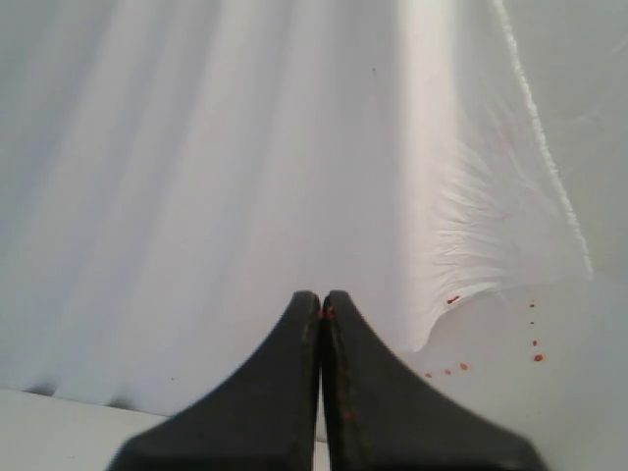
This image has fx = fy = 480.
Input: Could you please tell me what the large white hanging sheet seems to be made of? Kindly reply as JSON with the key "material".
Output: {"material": "fabric"}
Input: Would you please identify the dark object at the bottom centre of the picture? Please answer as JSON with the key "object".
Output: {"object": "robot gripper"}
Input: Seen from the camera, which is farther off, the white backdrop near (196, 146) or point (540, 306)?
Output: white backdrop near (196, 146)
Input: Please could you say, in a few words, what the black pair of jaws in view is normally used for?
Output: Grasping and holding objects
